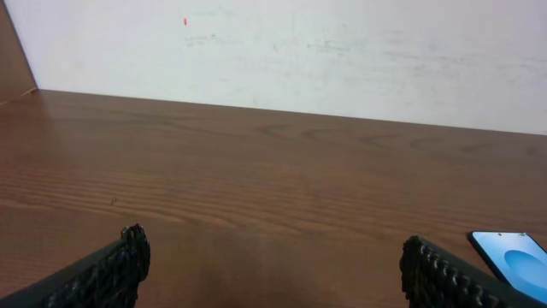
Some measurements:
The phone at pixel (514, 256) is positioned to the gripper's right.
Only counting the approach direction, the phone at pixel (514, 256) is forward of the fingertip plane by 15 centimeters.
